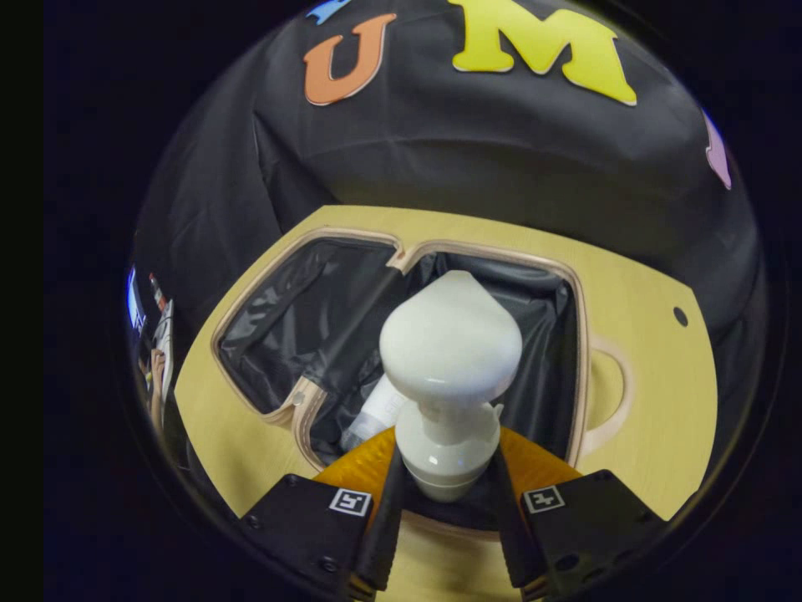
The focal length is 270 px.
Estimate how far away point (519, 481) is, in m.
0.08
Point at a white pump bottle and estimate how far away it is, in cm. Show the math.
Location: (449, 348)
Endpoints: (401, 395), (516, 373)
Size in the image = √((516 - 401)² + (395 - 373)²) = 117 px
Actual size ≈ 3.1 cm
Depth = focal length × actual size / size in the image = 270 × 3.1 / 117 = 7.2 cm
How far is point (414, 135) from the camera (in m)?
0.41
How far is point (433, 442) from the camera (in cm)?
9.9
